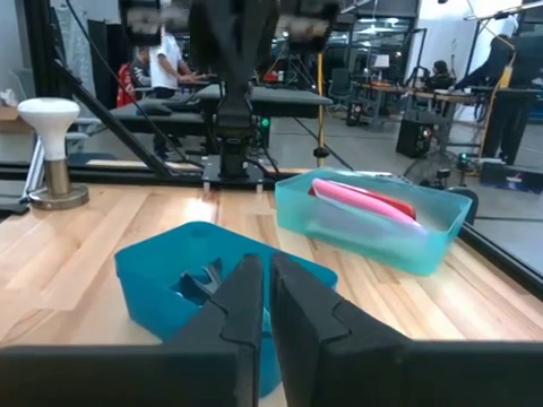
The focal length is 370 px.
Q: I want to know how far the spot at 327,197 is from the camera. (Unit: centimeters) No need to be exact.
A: 55 centimeters
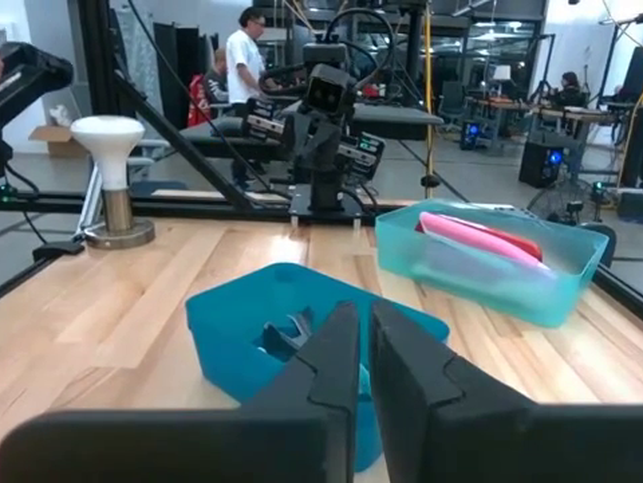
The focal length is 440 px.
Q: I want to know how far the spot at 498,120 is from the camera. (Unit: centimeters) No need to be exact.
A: 516 centimeters
